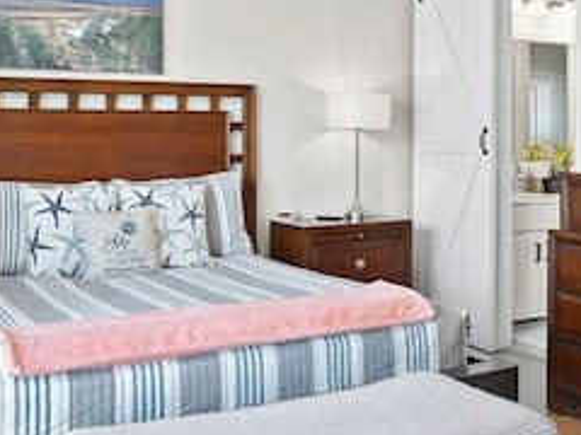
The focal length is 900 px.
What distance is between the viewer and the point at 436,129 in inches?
208

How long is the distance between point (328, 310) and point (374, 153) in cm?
275

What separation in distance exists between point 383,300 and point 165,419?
2.63ft

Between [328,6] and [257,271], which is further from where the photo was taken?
[328,6]

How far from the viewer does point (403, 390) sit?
8.37ft

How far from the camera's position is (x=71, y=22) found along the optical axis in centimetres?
460

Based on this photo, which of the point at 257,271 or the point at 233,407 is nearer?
the point at 233,407

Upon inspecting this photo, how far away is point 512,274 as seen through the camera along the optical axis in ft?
17.2

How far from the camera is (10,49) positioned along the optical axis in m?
4.49

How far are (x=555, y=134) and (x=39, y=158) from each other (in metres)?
3.80

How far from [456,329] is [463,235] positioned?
2.17 m

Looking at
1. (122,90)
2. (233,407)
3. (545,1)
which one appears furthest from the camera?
(545,1)

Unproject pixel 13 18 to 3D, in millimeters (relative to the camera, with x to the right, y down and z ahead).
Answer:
(-1318, -972, 4485)

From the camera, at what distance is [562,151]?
6296 millimetres

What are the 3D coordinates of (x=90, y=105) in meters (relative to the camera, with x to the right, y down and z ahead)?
(-0.99, -0.58, 4.67)

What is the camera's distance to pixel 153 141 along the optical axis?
4.74 m

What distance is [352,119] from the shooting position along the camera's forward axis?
4981 mm

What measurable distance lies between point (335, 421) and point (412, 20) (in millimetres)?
3663

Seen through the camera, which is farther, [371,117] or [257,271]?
[371,117]

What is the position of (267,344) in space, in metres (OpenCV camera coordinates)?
(-0.06, 0.36, 2.68)

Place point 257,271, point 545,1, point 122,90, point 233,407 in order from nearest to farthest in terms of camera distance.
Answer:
point 233,407
point 257,271
point 122,90
point 545,1

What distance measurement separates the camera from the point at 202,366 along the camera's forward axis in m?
2.59

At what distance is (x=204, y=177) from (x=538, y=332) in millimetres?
2276
